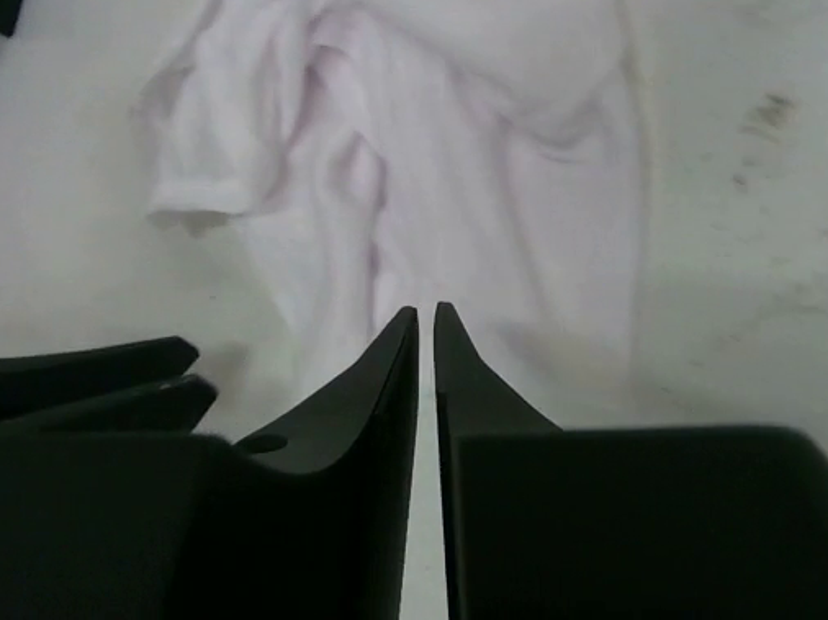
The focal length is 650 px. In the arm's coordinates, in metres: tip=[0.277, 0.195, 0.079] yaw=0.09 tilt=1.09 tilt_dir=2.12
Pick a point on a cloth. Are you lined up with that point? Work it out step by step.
Cloth: pixel (391, 90)
Going straight down, the gripper lands at: (562, 305)
Offset right in the image ≈ -0.062 m
Offset up in the image ≈ 0.076 m
Image right, in the arm's axes = (cos(yaw), sin(yaw)) = (cos(0.09), sin(0.09)) = (0.996, 0.090)
Image up, in the arm's axes = (-sin(yaw), cos(yaw)) = (-0.090, 0.996)
Move = offset right · image right + offset up · image up = -0.062 · (0.996, 0.090) + 0.076 · (-0.090, 0.996) = (-0.069, 0.070) m
Target = tip + move = (0.277, 0.195) + (-0.069, 0.070) = (0.208, 0.265) m
Length of the move = √((-0.069)² + 0.070²) = 0.098 m
Lined up (within 0.02 m)? 0.098 ≥ 0.02, so no
